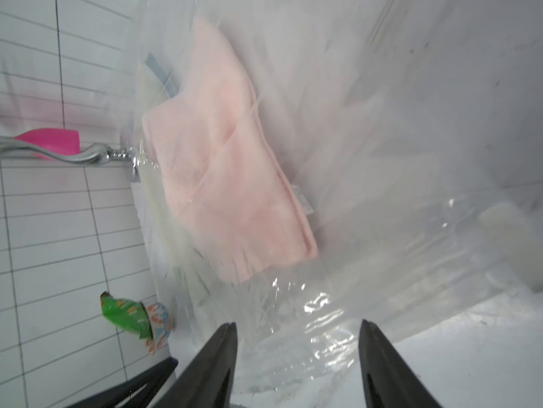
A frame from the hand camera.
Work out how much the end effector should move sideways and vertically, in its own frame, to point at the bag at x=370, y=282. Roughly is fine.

You'd move 2 inches right and 2 inches down.

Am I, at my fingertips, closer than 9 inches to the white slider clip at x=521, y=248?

yep

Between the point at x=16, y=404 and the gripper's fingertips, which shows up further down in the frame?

The point at x=16, y=404 is further down in the frame.

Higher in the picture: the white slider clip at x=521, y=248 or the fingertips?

In the picture, the white slider clip at x=521, y=248 appears higher than the fingertips.

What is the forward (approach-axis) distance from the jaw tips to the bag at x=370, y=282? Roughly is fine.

About 3 inches along the axis.

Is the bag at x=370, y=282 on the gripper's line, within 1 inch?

nope

